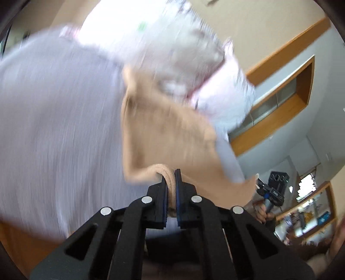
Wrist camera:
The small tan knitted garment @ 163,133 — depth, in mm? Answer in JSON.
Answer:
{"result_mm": 296}
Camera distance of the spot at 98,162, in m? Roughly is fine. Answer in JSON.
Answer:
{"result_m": 0.16}
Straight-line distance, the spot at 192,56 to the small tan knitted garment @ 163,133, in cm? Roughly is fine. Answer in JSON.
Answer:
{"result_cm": 35}
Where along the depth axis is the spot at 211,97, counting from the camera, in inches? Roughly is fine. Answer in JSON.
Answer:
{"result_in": 24}
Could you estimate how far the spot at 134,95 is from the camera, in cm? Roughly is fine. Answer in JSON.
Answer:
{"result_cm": 29}
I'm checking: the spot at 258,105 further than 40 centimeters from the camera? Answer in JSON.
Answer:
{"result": true}
